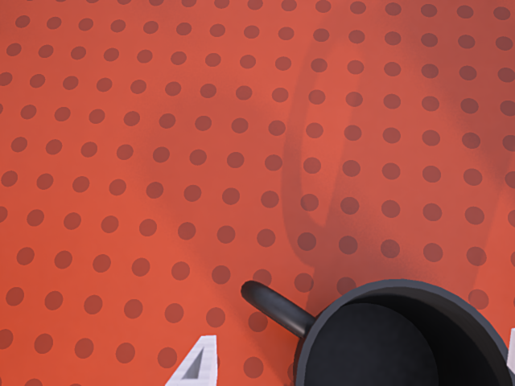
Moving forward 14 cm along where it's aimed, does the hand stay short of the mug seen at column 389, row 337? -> No
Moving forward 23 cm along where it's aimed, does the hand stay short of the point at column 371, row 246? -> No
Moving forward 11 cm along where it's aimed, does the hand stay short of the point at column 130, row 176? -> Yes
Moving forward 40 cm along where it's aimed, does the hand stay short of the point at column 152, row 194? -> No
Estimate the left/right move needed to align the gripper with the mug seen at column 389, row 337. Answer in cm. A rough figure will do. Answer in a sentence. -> The arm's lateral step to align the jaws with the mug seen at column 389, row 337 is 4 cm to the right.
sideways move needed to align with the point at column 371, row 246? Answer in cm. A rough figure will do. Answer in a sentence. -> To be in line with the point at column 371, row 246, the fingertips should slide 4 cm to the right.
